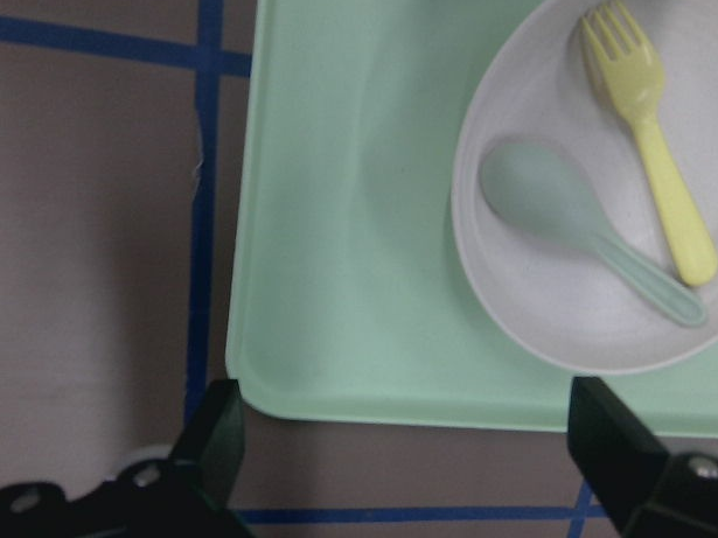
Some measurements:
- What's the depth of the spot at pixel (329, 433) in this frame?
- Its depth is about 30 cm.
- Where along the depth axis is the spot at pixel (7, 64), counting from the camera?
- Depth: 22 cm.
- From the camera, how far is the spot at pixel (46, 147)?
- I'd estimate 23 cm.
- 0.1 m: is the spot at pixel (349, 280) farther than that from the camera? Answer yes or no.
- Yes
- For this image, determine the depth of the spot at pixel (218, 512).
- I'd say 8 cm.
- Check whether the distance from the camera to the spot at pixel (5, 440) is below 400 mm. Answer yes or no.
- Yes
